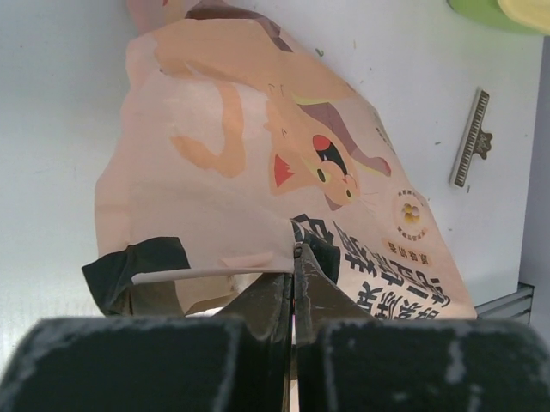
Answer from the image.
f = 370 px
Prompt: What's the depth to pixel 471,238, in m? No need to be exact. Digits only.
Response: 0.54

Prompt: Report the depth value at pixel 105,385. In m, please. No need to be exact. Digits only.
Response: 0.03

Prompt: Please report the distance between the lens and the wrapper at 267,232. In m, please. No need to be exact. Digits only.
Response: 0.14

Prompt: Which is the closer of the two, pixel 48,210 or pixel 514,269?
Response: pixel 48,210

